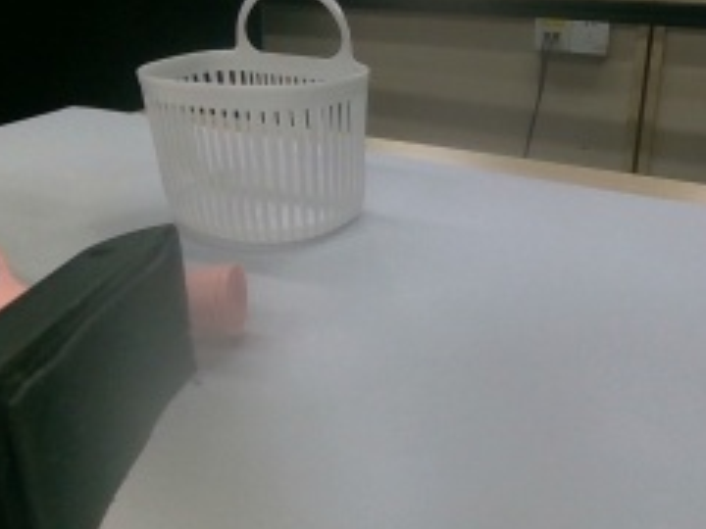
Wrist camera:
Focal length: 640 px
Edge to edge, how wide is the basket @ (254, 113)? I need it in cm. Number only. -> 12.6
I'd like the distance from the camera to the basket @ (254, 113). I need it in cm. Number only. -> 33.2
